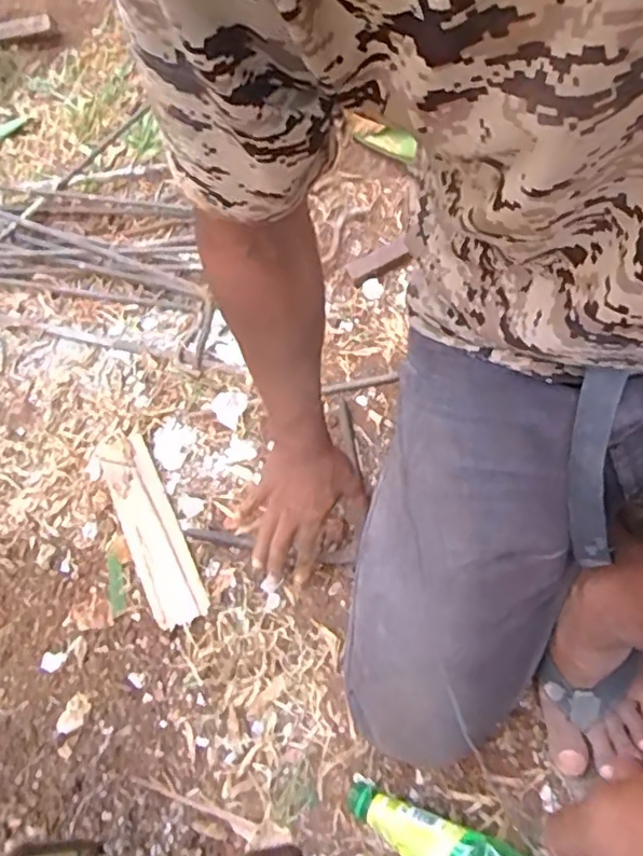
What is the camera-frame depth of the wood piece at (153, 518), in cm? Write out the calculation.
Edge pixels: (114, 437), (187, 625)
Physical size across the view ≈ 23.5 cm
Apparent size = √((187 − 114)² + (625 − 437)²) = 202 px
Focal length ≈ 640 px
Distance = focal length × physical size ÷ apparent size = 640 × 23.5 ÷ 202 = 74.5 cm
